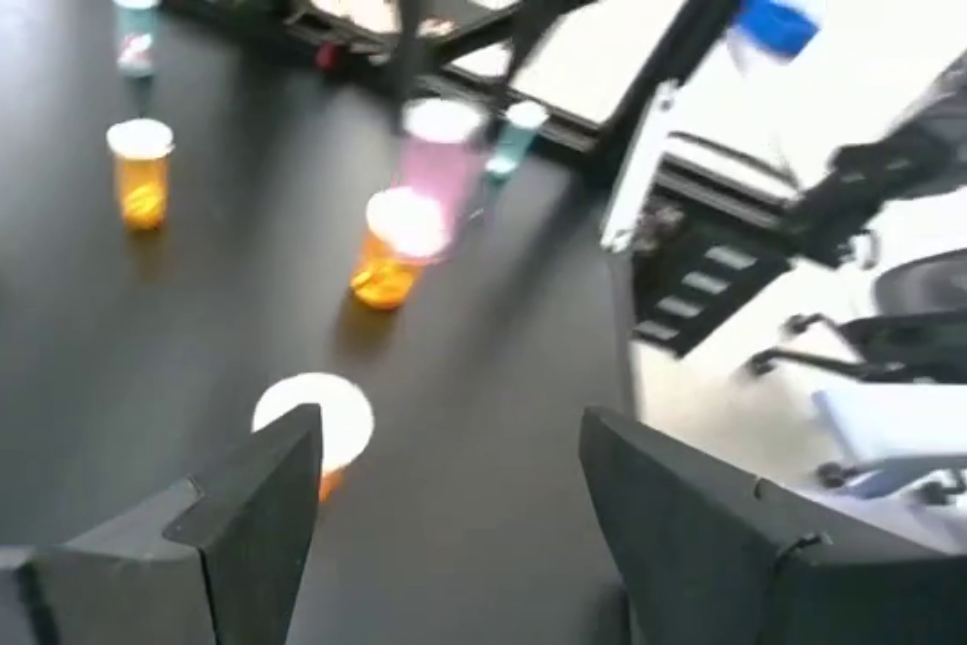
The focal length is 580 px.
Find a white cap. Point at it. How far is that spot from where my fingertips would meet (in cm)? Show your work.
Where the fingertips would meet: pixel (456, 429), depth: about 11.0 cm
White cap: pixel (140, 137), depth: about 32.6 cm
Forward = object depth - fingertip depth = 32.6 - 11.0 = 21.6 cm
Right of the fingertips: about -15.8 cm
Down from the fingertips: about -12.7 cm
Total distance = sqrt(forward^2 + right^2 + down^2) = sqrt(21.6^2 + (-15.8)^2 + (-12.7)^2) = 29.6 cm
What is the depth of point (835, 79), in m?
3.267
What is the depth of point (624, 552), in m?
0.089
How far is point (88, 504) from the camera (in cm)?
26.8
